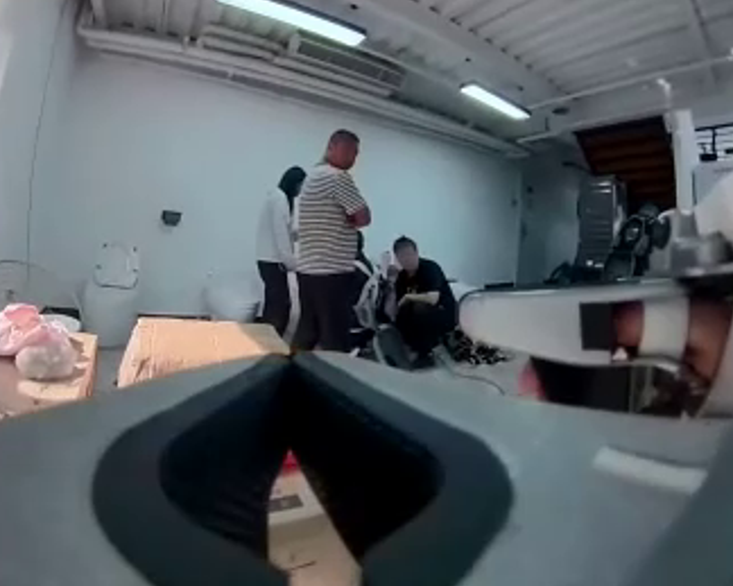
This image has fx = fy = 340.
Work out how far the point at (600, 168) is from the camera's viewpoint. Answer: Roughly 490 centimeters from the viewpoint.
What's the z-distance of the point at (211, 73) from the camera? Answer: Depth: 257 centimeters.
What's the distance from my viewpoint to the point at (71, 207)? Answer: Somewhere near 214 centimeters.
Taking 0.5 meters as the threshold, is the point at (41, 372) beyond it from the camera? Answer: yep
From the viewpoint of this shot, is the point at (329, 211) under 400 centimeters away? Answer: yep
